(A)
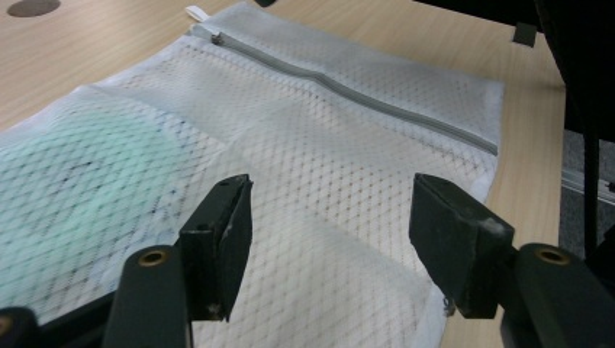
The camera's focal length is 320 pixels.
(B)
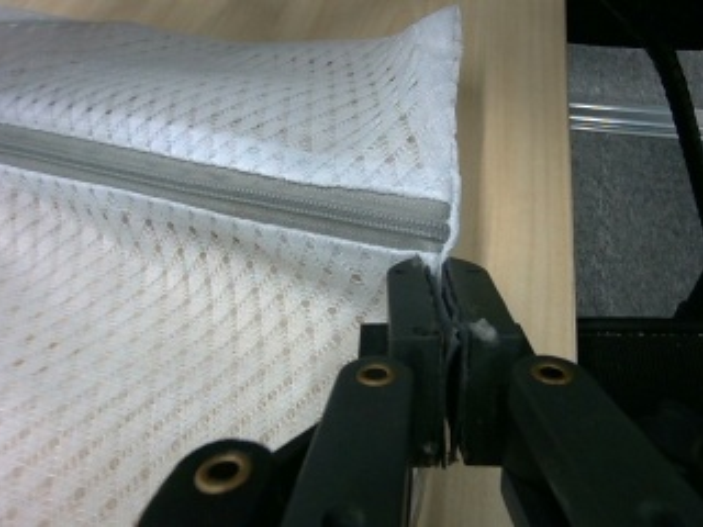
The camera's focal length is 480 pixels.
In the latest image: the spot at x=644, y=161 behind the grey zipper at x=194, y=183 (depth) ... 31.0 inches
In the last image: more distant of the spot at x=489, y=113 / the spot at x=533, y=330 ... the spot at x=489, y=113
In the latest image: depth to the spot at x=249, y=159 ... 5.1 inches
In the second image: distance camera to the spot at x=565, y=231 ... 5.3 inches
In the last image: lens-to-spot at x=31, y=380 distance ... 4.3 inches
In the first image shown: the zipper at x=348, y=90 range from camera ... 10.2 inches
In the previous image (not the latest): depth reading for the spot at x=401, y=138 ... 9.2 inches
